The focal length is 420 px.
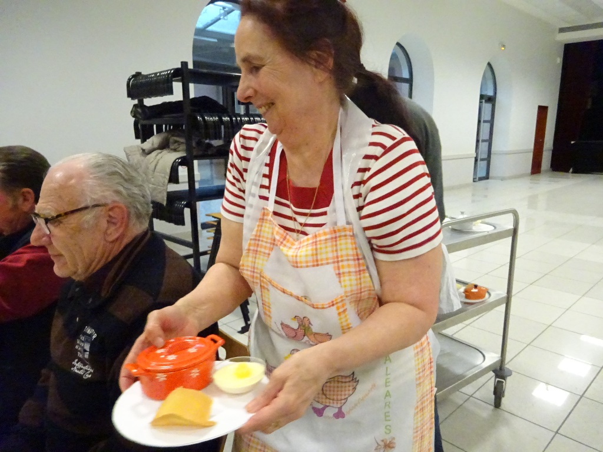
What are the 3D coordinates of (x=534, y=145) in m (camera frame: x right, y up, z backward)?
(6.94, 2.40, -12.53)

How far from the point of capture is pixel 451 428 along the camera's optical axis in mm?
2066

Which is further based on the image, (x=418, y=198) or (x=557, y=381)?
(x=557, y=381)

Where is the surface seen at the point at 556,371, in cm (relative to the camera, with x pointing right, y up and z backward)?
(154, -88, -253)

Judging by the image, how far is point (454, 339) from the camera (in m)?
2.42

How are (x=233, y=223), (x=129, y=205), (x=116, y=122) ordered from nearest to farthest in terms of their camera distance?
(x=233, y=223) < (x=129, y=205) < (x=116, y=122)

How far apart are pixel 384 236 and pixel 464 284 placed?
1.69 meters

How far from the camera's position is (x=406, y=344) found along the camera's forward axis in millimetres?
800

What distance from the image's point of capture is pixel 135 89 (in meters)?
3.07

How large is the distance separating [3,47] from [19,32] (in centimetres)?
19

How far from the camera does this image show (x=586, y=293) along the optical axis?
368cm

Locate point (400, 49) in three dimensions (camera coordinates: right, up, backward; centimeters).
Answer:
(202, 362, -862)

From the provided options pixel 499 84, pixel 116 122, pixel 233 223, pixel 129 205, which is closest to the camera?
pixel 233 223

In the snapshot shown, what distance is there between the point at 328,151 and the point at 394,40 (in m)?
7.51

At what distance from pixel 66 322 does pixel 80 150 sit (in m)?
3.54

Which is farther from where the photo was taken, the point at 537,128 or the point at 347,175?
the point at 537,128

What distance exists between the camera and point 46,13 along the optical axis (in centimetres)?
383

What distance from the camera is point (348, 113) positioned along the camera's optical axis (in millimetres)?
897

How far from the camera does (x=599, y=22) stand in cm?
1105

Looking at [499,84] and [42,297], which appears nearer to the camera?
[42,297]

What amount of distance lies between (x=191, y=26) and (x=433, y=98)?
529 cm

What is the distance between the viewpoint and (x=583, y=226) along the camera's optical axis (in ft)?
20.0

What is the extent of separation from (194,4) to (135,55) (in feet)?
3.22
